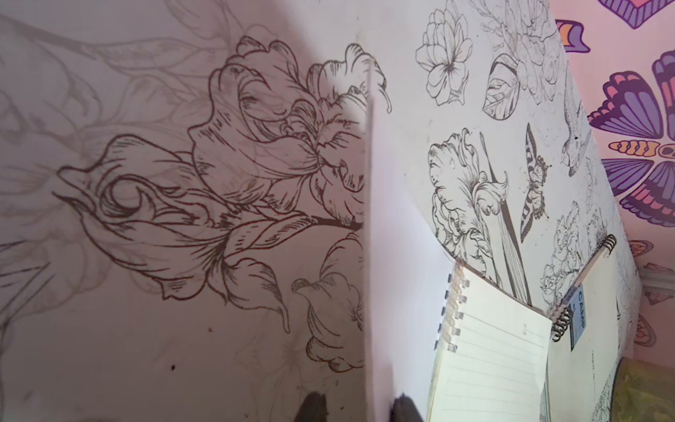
Need the closer of the surface at (589,8) and the surface at (38,254) to the camera. Answer: surface at (38,254)
Measure how far the surface at (507,148) and the surface at (295,60) are from each other. Give it in cm. Number only. Answer: 20.0
Which is nearer to the camera, would you say: the surface at (618,109) or the surface at (94,205)? Answer: surface at (94,205)
From the camera's point of view, which is nearer: the surface at (507,148) or the surface at (295,60)? Answer: surface at (295,60)
What's the depth to the surface at (527,108)? Give it in cm. Number only. Answer: 29.9
